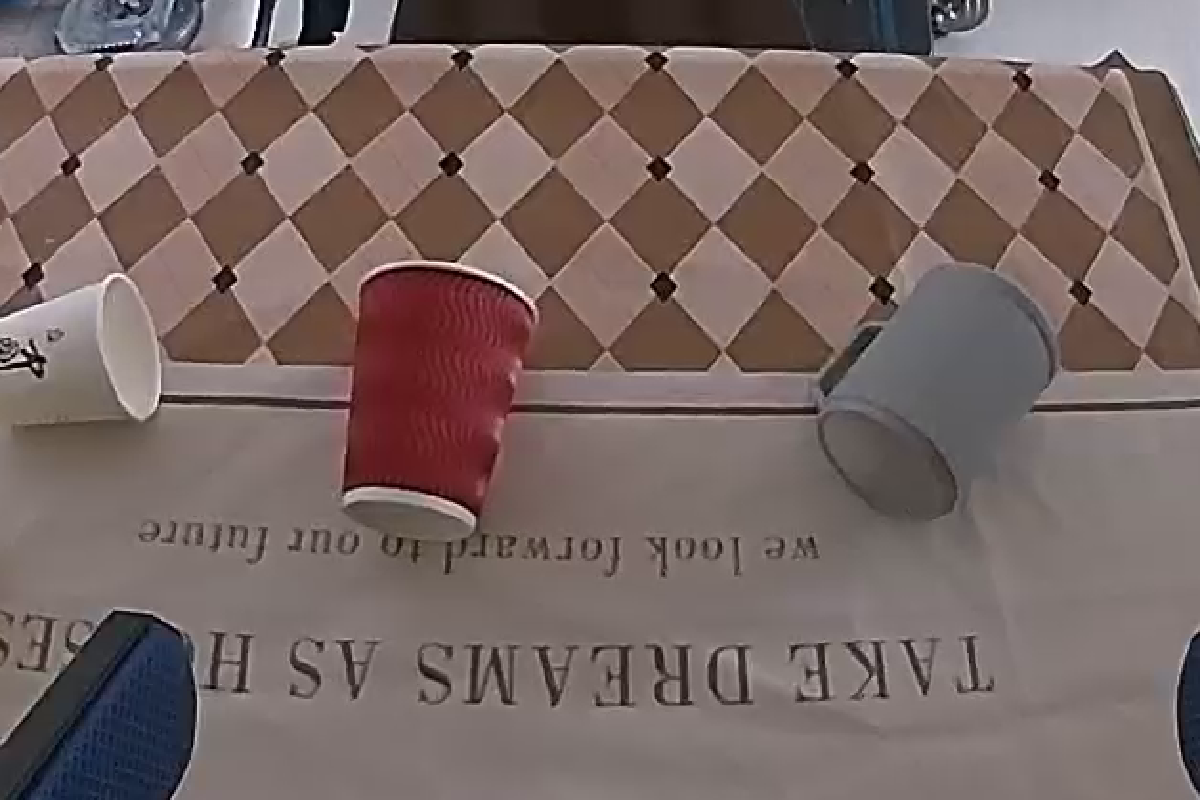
If a gripper meant to grasp the leftmost of the red ribbed cup seen at (446, 336) or the grey cup seen at (912, 405) in the image slipped onto the other one, which did it end up grasping? The grey cup.
If the picture were rotated 90 degrees to the right, would the red ribbed cup seen at (446, 336) sit below or above the grey cup seen at (912, 405)? Above.
